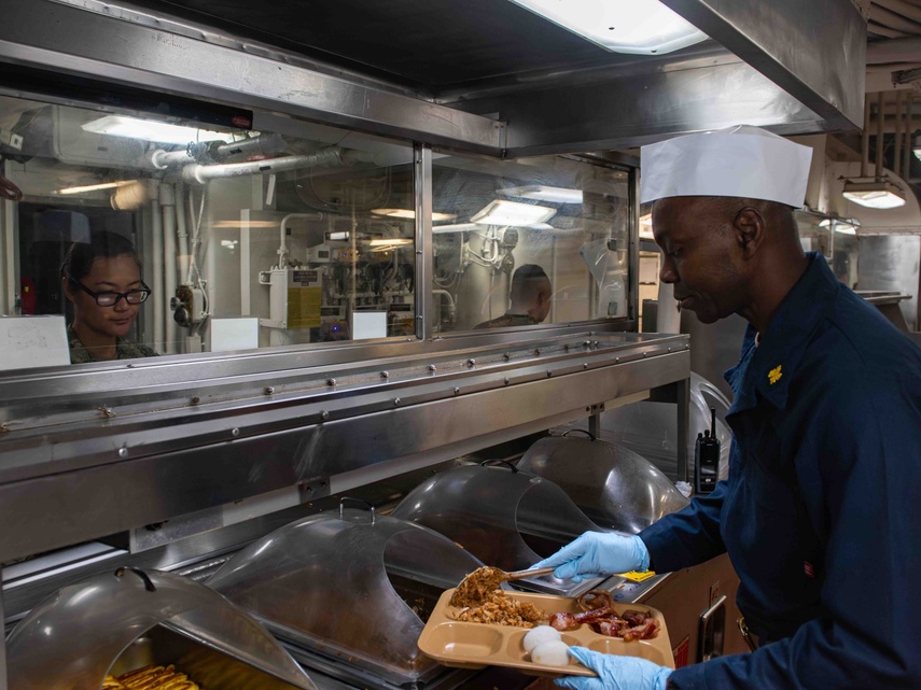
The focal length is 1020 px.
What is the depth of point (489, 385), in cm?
189.0
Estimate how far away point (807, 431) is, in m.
1.446
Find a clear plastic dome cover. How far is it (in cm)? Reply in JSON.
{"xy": [349, 588], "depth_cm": 174.7}
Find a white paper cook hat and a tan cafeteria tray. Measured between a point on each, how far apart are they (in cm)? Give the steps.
White paper cook hat: pixel (727, 166), depth ~ 157.5 cm
Tan cafeteria tray: pixel (510, 638), depth ~ 163.3 cm
Offset across the image ~ 81.9 cm
Depth offset = 163.3 - 157.5 = 5.8 cm
Total distance = sqrt(offset across the image**2 + depth offset**2) = sqrt(81.9**2 + 5.8**2) = 82.1 cm
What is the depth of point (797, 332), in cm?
151.3
